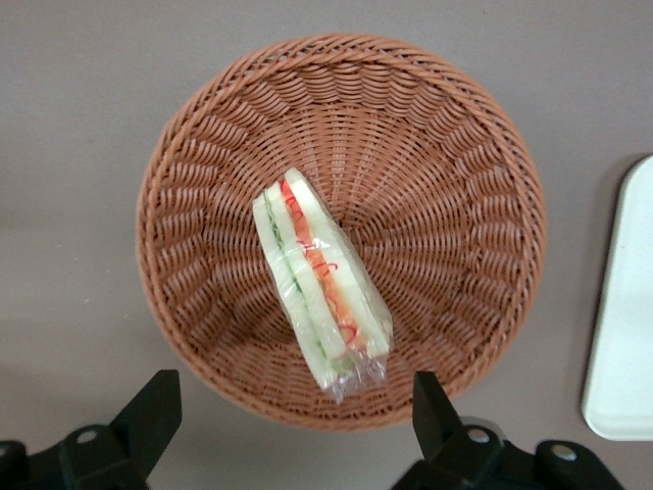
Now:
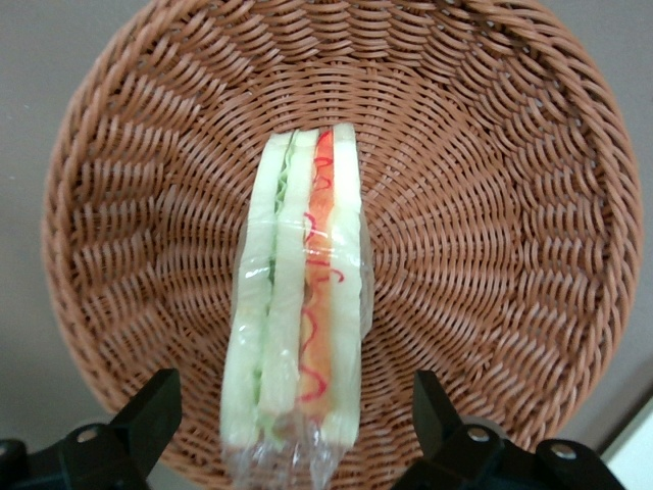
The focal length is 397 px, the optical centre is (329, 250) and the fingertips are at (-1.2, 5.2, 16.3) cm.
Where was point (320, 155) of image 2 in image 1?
[287, 197]
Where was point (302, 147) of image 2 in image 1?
[274, 199]
